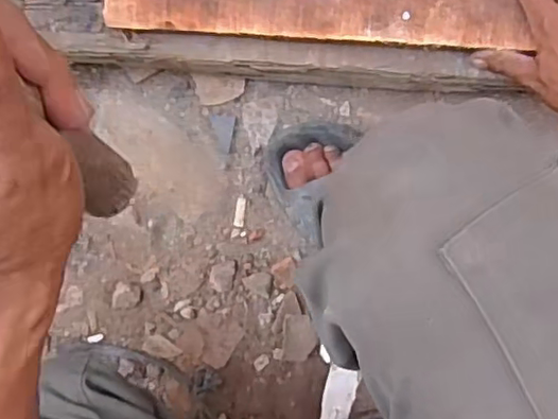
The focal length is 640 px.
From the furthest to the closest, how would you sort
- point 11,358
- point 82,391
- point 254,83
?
point 254,83 > point 82,391 > point 11,358

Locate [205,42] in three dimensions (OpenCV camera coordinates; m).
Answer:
(-0.065, -0.152, 0.586)

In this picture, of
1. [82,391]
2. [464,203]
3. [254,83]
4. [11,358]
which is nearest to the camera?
[464,203]

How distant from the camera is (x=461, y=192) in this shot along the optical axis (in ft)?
0.68

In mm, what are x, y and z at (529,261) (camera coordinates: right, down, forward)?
(81, 17, 201)

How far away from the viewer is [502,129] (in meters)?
0.22

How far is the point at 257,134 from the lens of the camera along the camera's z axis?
699mm

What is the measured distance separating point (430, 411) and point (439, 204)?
7.9 cm

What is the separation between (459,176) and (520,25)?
38.5 cm

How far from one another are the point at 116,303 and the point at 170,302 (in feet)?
0.19

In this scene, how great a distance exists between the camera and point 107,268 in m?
0.73

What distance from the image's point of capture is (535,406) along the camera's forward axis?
0.710ft

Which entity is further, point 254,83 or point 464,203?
point 254,83

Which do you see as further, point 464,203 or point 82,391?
point 82,391

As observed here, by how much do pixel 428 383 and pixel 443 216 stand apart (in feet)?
0.20

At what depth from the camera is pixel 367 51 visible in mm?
571

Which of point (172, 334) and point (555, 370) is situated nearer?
point (555, 370)

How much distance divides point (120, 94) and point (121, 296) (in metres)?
0.22

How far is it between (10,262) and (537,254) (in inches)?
6.83

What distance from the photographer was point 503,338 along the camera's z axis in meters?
0.20

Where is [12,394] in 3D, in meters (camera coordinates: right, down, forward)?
(-0.098, 0.068, 0.253)

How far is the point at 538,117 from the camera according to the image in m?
0.67

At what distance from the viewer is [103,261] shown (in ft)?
2.40
